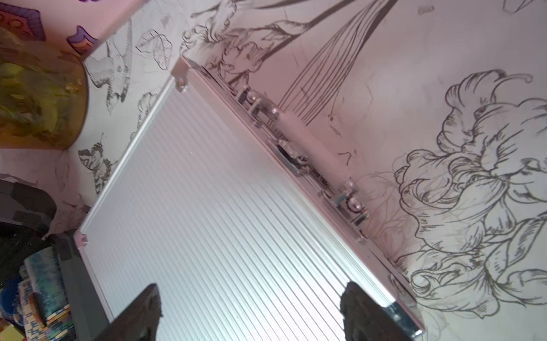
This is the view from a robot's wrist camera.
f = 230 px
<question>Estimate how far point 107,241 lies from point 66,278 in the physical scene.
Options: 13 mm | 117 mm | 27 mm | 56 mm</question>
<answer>117 mm</answer>
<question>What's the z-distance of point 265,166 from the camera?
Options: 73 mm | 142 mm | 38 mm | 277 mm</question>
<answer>142 mm</answer>
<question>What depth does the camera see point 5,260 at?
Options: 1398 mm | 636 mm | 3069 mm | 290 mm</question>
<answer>290 mm</answer>
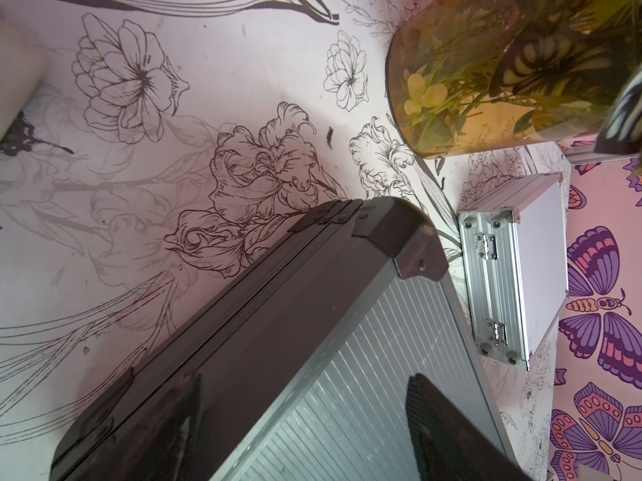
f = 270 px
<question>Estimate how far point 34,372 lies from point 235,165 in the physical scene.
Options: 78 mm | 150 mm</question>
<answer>150 mm</answer>
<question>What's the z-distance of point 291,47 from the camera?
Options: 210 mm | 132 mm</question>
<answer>210 mm</answer>
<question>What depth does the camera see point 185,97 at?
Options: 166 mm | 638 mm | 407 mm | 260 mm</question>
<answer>166 mm</answer>
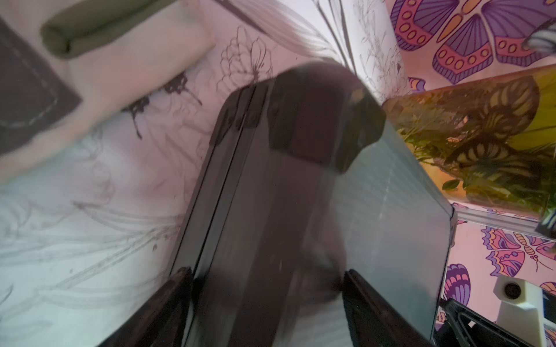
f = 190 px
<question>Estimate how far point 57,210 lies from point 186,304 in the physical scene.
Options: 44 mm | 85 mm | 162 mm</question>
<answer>85 mm</answer>
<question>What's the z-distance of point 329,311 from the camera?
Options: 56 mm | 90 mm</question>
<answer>90 mm</answer>
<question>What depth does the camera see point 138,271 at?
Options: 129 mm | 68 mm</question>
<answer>129 mm</answer>
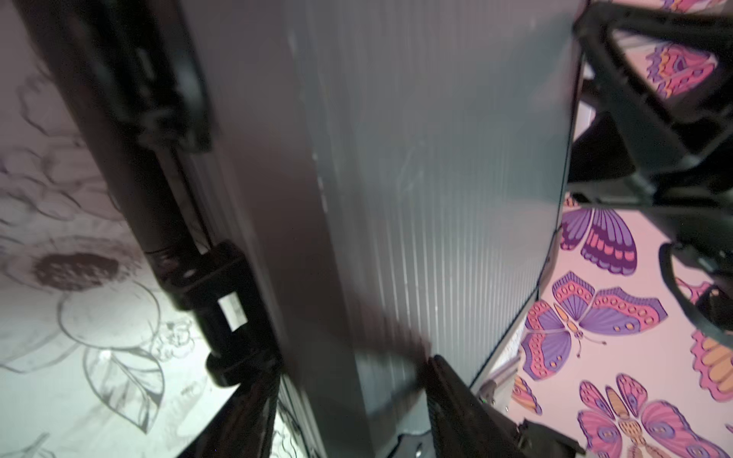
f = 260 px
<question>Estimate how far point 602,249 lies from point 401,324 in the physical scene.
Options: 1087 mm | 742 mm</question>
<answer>742 mm</answer>
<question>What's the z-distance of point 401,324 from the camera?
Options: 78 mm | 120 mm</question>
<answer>78 mm</answer>
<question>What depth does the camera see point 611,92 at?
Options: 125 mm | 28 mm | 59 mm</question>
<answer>125 mm</answer>
